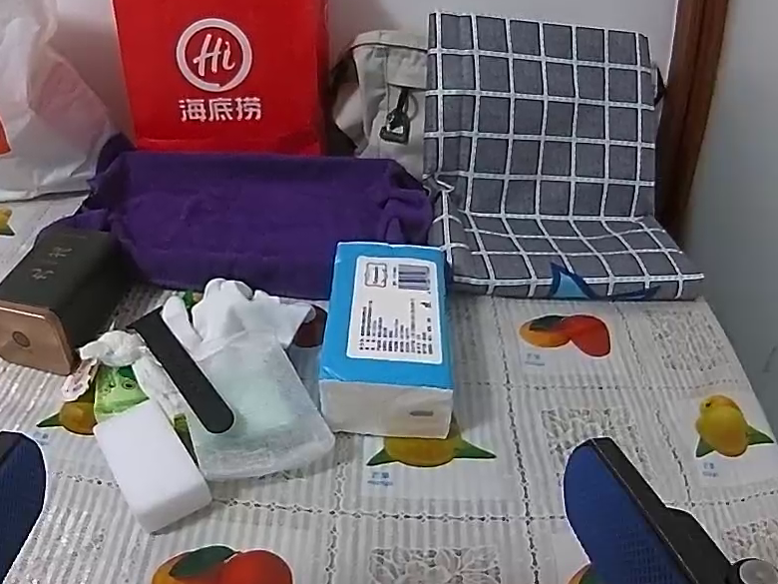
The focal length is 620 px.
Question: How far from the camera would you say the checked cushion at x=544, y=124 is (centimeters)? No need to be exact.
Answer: 61 cm

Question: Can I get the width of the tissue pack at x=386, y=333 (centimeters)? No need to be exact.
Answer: 9 cm

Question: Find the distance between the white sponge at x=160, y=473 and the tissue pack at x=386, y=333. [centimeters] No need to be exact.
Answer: 18 cm

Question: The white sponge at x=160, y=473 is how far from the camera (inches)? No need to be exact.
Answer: 14 in

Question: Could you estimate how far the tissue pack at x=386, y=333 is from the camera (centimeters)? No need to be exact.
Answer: 42 cm

